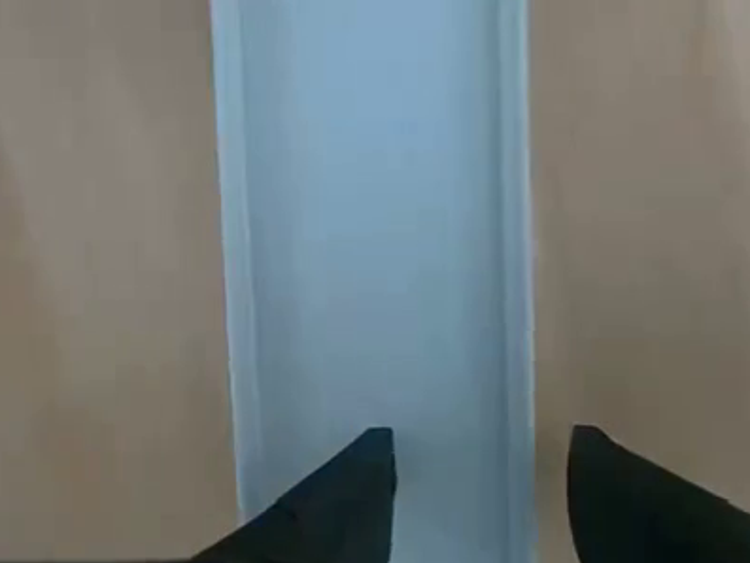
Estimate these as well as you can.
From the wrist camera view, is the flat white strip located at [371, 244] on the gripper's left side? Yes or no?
yes
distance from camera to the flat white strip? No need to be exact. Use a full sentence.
Relative to the camera, the flat white strip sits at a depth of 11 cm.
